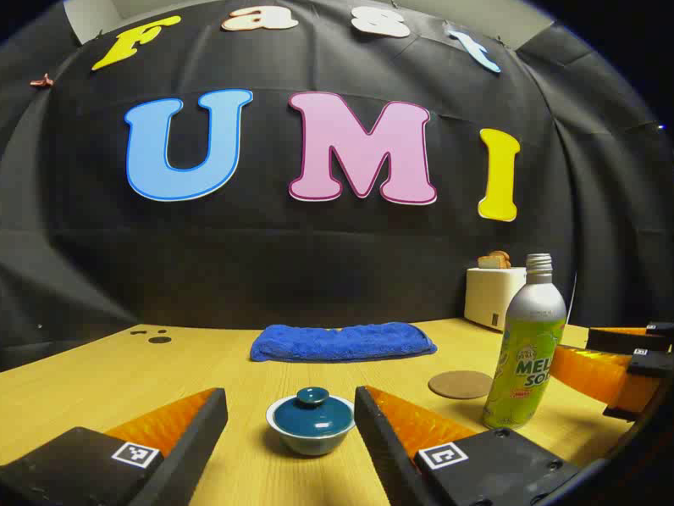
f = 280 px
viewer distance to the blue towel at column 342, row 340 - 19.8 inches.
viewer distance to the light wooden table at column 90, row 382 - 8.6 inches.
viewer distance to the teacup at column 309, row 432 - 6.3 inches.
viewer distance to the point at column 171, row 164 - 19.9 inches.
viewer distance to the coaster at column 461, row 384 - 12.1 inches.
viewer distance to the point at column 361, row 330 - 23.1 inches.
